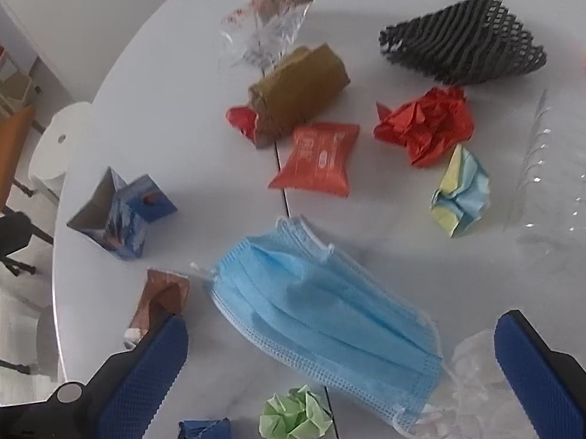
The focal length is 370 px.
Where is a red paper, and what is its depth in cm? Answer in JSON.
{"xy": [432, 122], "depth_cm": 24.7}
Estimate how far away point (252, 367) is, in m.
0.220
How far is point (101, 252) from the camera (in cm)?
27.3
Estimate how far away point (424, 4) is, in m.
0.367
